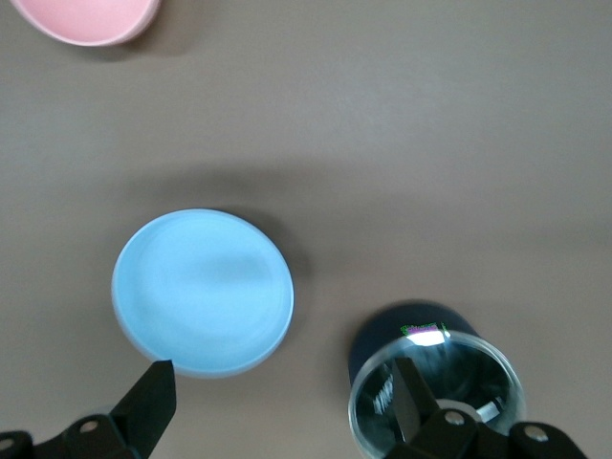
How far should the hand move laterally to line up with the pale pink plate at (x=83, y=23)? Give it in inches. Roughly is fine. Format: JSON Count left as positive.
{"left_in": 8}
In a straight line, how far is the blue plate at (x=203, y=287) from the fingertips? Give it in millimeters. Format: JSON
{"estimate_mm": 293}
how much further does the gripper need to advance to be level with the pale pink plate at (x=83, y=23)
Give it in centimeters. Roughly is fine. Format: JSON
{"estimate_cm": 23}
